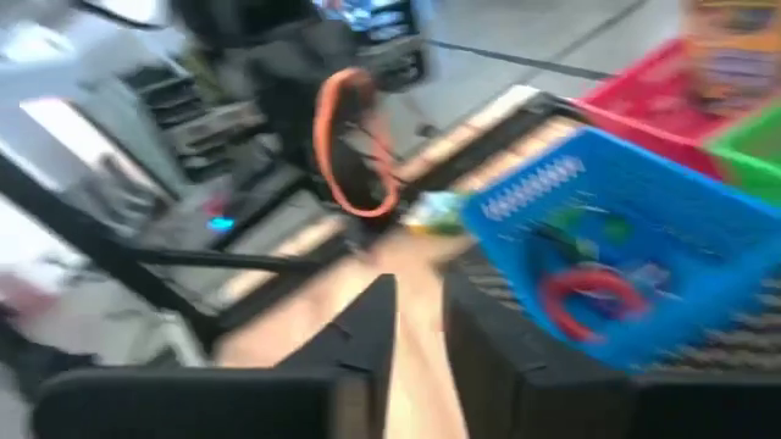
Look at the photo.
Input: What translation, sideways and vertical only, points the jaws at the green-and-yellow crayon box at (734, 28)? No need to be exact.
Output: 21 centimetres right and 8 centimetres up.
Input: How much more forward travel do the fingers need to be level with the blue basket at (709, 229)? No need to be exact.
Output: Approx. 10 centimetres.
Input: What's the forward offset of the green-and-yellow crayon box from the fingertips along the tool axis? No need to be exact.
Output: Approx. 18 centimetres.
Input: What is the lateral distance, with direction, from the gripper tips to the blue basket? No need to be exact.
Output: 16 centimetres right.
